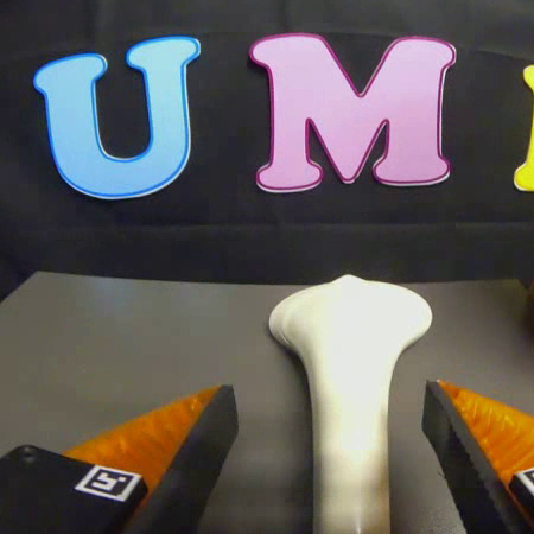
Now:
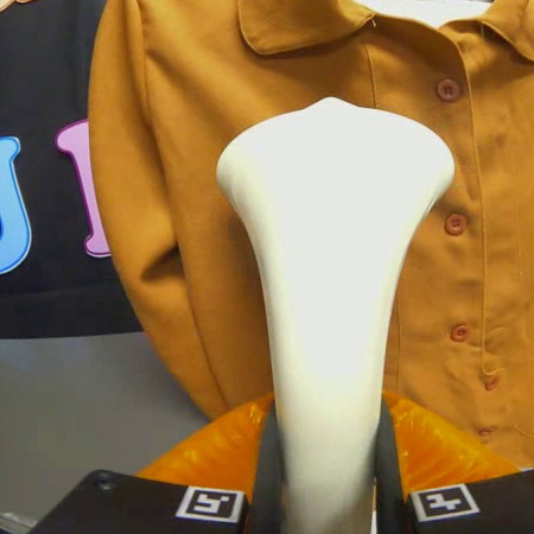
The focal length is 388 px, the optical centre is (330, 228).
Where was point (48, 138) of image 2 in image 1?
[239, 46]
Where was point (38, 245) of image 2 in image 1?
[195, 167]
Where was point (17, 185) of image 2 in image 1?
[185, 93]
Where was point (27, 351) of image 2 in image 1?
[254, 302]
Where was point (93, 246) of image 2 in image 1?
[269, 178]
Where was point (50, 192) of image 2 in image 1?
[228, 108]
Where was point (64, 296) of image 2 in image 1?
[214, 233]
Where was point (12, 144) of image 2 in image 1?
[189, 45]
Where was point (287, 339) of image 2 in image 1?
moved
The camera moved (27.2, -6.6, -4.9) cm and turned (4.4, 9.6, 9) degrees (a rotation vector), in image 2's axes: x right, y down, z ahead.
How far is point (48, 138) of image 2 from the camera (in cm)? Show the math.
Same point in image 1: (239, 46)
Lens distortion: too large to triangulate
Depth: about 60.8 cm
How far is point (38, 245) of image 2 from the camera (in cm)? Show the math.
Same point in image 1: (195, 167)
Lens distortion: too large to triangulate
Depth: about 65.7 cm
